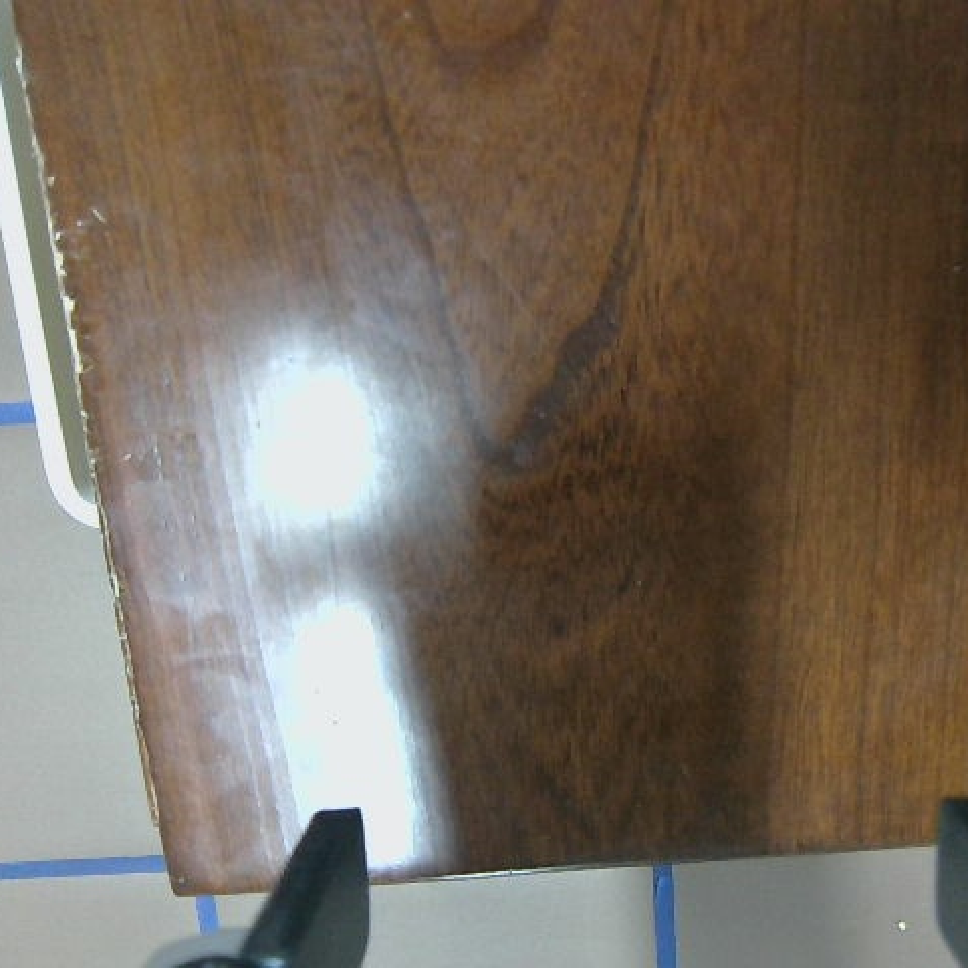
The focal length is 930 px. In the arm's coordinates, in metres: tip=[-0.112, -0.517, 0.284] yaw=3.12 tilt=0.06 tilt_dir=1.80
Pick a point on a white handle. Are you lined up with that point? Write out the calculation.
White handle: pixel (27, 263)
Where the gripper would land: (616, 649)
Offset right in the image ≈ -0.167 m
Offset up in the image ≈ 0.105 m
Image right, in the arm's axes = (cos(yaw), sin(yaw)) = (cos(3.12), sin(3.12)) = (-1.000, 0.022)
Image up, in the arm's axes = (-sin(yaw), cos(yaw)) = (-0.022, -1.000)
Move = offset right * image right + offset up * image up = -0.167 * (-1.000, 0.022) + 0.105 * (-0.022, -1.000) = (0.165, -0.109) m
Goal = tip + move = (-0.112, -0.517) + (0.165, -0.109) = (0.053, -0.626) m
Length of the move = sqrt(0.165^2 + (-0.109)^2) = 0.198 m
Lined up (within 0.02 m)? 0.198 >= 0.02, so no
